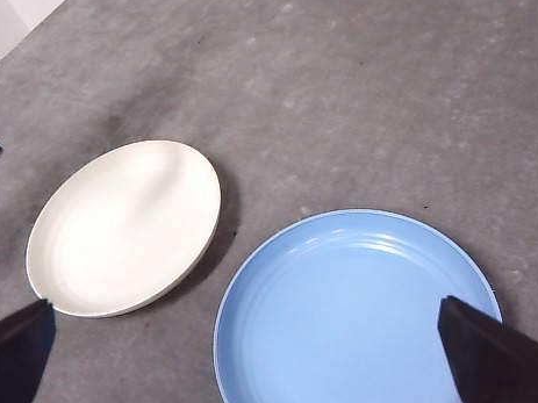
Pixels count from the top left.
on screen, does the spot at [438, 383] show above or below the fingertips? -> below
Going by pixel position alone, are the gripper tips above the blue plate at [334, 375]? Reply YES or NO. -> YES
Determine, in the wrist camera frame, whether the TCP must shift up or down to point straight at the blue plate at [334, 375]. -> down
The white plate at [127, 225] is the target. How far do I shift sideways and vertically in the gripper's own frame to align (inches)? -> left 4.7 in, down 6.0 in
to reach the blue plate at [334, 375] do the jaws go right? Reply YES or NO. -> YES
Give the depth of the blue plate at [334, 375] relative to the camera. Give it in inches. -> 14.6 in
